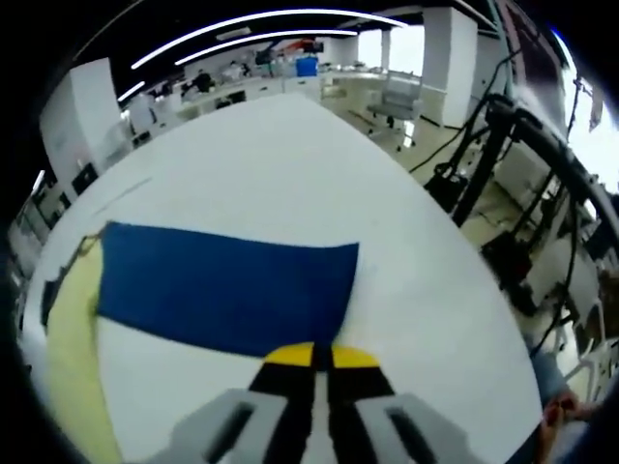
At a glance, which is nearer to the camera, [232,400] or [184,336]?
[232,400]

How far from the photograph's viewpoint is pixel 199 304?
0.144 m

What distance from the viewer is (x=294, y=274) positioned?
0.160 metres

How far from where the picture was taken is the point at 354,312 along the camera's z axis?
0.143m

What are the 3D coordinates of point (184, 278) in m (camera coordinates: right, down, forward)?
(-0.124, 0.028, 0.159)

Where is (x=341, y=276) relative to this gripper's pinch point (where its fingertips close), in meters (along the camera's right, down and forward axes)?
(0.008, -0.034, 0.029)

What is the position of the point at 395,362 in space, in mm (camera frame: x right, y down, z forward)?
(53, 78, 116)

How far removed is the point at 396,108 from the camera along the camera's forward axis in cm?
172.1

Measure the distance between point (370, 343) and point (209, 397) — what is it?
0.124 metres

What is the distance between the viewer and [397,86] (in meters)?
1.568

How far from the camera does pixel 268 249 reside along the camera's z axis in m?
0.178

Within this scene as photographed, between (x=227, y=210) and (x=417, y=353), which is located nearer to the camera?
(x=417, y=353)

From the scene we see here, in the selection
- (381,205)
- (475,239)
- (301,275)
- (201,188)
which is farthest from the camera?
(475,239)

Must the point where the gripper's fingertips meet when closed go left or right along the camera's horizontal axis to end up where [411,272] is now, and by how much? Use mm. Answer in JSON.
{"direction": "right", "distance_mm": 69}

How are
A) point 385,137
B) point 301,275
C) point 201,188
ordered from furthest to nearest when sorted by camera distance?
point 385,137 → point 201,188 → point 301,275

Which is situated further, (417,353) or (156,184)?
(156,184)

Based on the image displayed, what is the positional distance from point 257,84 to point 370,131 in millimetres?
1457

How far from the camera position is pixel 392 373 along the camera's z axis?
4.36 inches

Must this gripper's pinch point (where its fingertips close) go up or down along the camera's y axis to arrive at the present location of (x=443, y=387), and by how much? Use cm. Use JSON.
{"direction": "down", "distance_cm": 4.2}

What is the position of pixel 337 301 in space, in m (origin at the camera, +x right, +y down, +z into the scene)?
(0.014, 0.038, 0.145)

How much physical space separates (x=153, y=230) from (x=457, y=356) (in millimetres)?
356

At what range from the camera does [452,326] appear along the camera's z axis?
0.415ft

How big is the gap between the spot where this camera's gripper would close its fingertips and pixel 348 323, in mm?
15

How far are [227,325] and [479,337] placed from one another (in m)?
0.201

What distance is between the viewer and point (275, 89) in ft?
5.325

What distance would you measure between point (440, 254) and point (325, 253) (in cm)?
11.0

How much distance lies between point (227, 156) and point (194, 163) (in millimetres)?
76
